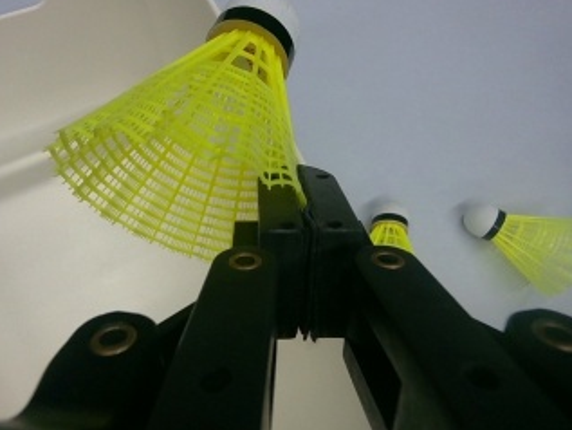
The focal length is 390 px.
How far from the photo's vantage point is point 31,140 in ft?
0.817

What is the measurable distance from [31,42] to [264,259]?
0.675 feet

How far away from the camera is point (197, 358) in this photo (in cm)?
5.4

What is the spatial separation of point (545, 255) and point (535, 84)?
7.36 inches

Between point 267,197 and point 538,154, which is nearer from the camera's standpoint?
point 267,197

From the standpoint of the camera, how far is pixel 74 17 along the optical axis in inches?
7.84

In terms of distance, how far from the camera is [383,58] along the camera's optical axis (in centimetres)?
34.4

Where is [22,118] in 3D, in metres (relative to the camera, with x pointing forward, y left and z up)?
(0.243, 0.170, 0.062)

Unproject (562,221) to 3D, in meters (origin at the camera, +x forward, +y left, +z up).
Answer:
(0.301, -0.205, -0.005)

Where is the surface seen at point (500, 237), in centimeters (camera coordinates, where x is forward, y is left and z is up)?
(31.0, -16.5, -1.7)

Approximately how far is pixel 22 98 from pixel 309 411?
0.272 metres

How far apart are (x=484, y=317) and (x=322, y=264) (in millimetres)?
285

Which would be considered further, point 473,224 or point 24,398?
point 473,224

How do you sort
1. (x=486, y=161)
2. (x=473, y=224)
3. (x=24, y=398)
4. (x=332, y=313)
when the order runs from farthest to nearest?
1. (x=486, y=161)
2. (x=473, y=224)
3. (x=24, y=398)
4. (x=332, y=313)

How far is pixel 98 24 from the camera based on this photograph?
20.8 centimetres

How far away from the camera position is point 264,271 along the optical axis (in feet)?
0.245

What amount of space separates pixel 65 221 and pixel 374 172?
0.750 feet

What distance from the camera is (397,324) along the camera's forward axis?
0.062 meters

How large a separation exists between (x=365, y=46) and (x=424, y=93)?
66mm

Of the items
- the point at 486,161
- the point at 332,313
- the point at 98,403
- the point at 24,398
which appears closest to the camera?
the point at 98,403

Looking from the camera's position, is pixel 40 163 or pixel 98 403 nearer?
pixel 98 403

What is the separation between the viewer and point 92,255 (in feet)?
0.811

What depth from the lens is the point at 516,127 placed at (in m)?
0.368
